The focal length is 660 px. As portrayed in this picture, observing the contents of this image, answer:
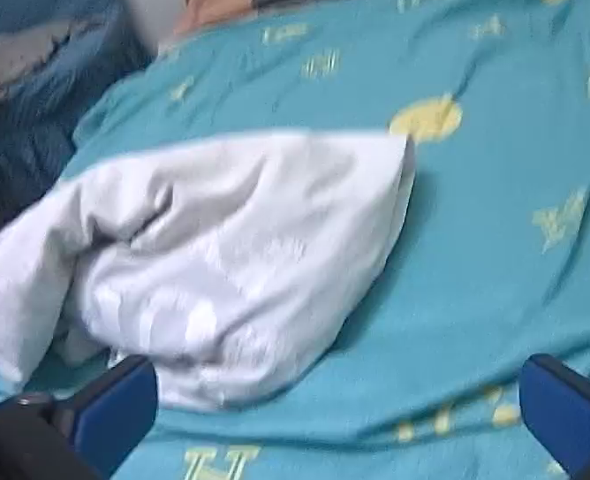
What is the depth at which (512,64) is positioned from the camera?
63.7 cm

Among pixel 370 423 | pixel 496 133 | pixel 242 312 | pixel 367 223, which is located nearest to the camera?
pixel 370 423

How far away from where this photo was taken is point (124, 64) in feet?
4.184

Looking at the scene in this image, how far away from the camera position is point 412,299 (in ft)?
1.311

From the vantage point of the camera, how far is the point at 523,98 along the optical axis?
575 millimetres

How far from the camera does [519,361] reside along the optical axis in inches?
12.35

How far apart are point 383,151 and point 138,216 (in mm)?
174

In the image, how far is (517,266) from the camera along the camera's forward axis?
395 mm

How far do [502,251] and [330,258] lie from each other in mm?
119

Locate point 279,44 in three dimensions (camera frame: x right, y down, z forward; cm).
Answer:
(-2.2, -25.5, 83.4)

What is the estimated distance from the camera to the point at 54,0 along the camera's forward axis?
135.0 cm

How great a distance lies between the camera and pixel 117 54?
4.105 ft

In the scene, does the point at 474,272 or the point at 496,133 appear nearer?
the point at 474,272

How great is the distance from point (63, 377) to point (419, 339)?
235 millimetres

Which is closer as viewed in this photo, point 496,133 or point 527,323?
point 527,323

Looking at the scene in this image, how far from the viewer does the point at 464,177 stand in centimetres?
49.5

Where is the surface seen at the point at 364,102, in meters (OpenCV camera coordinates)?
(0.069, -0.138, 0.645)

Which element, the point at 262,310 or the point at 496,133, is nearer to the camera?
the point at 262,310

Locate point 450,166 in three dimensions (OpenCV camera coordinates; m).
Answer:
(0.123, -0.058, 0.508)

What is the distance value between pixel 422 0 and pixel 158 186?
595 mm

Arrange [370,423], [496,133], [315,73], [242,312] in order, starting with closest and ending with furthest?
[370,423], [242,312], [496,133], [315,73]

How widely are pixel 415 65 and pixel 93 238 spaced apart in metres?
0.427

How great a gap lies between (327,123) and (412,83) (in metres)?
0.101
